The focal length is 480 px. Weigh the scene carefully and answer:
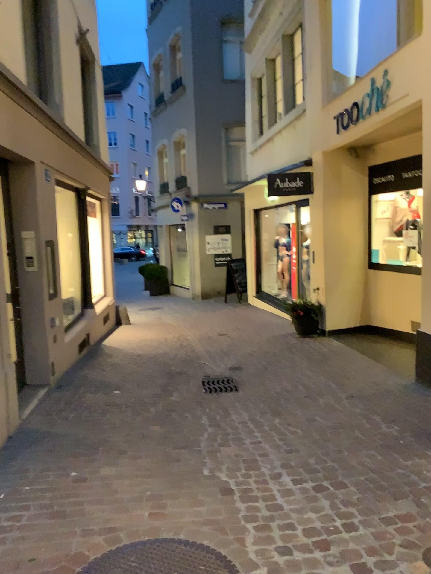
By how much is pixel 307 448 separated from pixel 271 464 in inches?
13.7

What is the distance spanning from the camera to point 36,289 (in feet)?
13.7

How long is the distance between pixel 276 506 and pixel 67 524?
1088 millimetres

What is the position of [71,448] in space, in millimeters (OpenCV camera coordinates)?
(-1011, 1190, 3377)

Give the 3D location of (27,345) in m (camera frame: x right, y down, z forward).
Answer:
(-1.63, 0.56, 4.14)

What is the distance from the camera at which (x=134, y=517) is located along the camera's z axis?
2475 mm

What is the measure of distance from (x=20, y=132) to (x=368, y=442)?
394 centimetres

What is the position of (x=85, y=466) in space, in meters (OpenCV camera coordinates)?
(-0.84, 1.21, 3.09)

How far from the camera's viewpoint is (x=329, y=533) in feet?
7.53

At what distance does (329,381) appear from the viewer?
4.73 meters

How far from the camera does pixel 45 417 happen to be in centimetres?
400

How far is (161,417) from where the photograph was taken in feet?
13.2

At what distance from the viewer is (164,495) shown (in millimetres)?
2705

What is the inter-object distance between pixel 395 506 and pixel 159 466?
4.68 ft

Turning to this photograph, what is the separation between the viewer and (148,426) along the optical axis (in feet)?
12.5

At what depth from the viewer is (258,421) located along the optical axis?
3.88m
